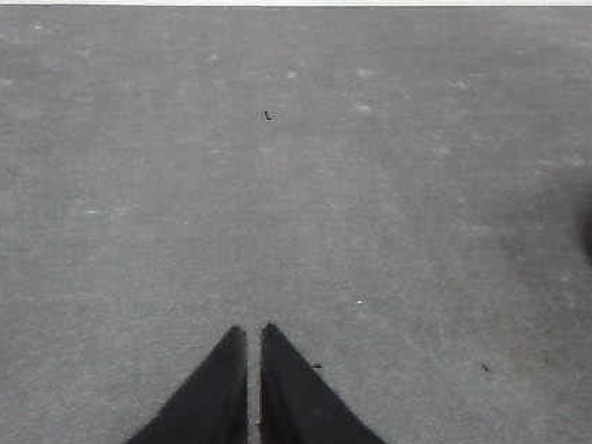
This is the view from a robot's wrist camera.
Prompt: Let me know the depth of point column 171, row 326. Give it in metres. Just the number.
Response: 0.292

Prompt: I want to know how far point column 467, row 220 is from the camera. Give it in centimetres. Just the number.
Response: 37.9

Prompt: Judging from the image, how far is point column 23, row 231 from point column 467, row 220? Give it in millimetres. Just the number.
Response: 250

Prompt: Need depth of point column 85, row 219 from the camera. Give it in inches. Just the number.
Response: 13.9

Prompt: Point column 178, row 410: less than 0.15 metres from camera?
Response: Yep

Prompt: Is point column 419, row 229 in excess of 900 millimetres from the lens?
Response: Nope

